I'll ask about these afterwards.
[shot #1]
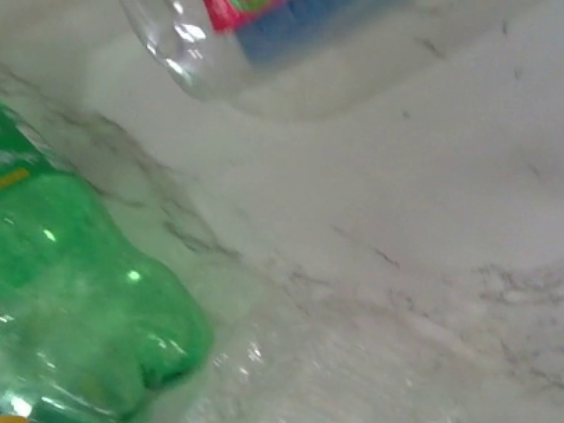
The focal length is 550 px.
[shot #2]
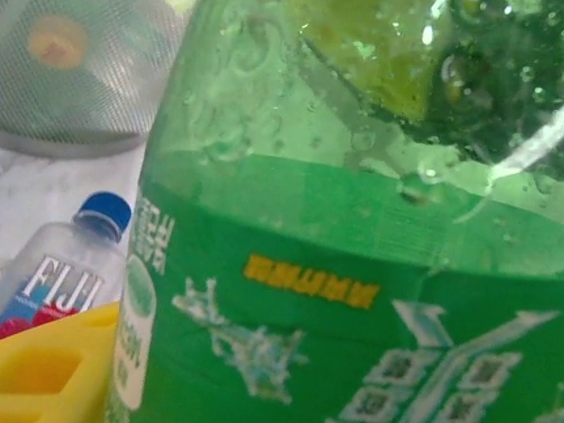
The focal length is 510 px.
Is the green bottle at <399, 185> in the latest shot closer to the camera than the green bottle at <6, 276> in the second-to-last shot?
Yes.

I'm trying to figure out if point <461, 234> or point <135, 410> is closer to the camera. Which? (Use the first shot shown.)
Point <135, 410>.

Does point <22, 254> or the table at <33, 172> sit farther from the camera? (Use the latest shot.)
The table at <33, 172>.

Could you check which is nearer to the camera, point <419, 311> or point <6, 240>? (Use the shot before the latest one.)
Point <6, 240>.

